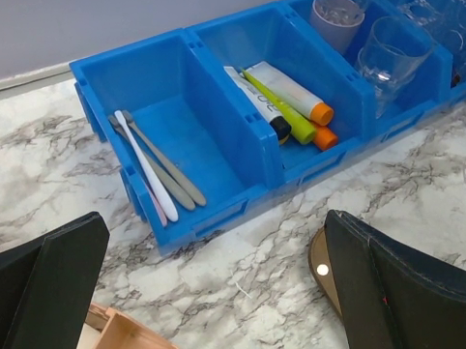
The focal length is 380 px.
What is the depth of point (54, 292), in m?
0.106
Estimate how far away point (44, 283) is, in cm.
10.0
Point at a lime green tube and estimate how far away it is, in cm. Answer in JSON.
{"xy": [304, 130], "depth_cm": 51.5}
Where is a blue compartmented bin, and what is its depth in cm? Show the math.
Location: (168, 79)
Edges: (268, 4), (334, 168)
Size in pixels = √((334 − 268)² + (168 − 4)²) = 177 px
Actual size ≈ 25.1 cm
Depth = focal length × actual size / size in pixels = 380 × 25.1 / 177 = 53.9 cm
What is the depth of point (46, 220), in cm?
45.7
